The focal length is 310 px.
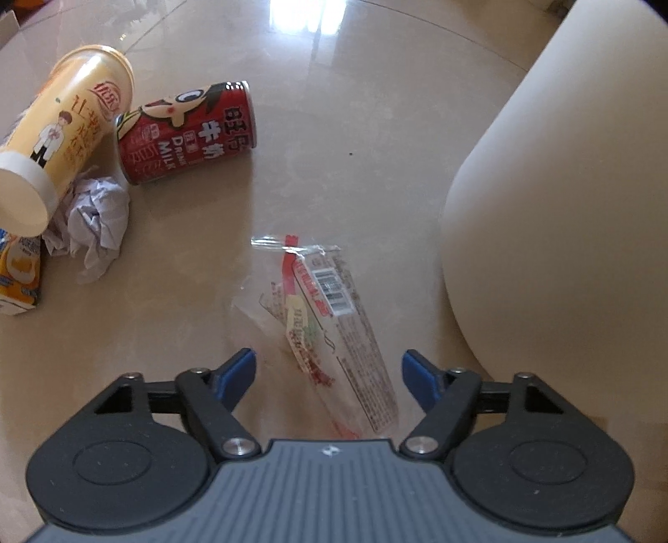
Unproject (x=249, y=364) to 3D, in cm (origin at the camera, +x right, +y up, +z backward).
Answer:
(-3.4, -3.4, -12.2)

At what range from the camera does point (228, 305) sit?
173 millimetres

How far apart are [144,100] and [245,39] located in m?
0.123

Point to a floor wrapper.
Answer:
(334, 318)

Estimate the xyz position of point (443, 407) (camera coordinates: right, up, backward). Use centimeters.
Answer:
(3.0, -3.4, -7.6)

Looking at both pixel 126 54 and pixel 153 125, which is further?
pixel 126 54

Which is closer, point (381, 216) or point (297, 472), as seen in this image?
point (297, 472)

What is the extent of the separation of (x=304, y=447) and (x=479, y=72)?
0.427m

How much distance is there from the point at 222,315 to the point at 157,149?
11.3 centimetres

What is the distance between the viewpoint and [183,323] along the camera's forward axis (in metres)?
0.164

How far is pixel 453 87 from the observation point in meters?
0.268

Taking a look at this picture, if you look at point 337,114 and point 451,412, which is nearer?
point 451,412

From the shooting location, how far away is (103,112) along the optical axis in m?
0.141

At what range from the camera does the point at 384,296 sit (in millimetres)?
189

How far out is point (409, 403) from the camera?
0.572 ft

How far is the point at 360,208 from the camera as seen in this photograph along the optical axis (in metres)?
0.204

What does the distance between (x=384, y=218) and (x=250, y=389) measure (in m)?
0.138

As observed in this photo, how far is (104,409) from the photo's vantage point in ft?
0.226
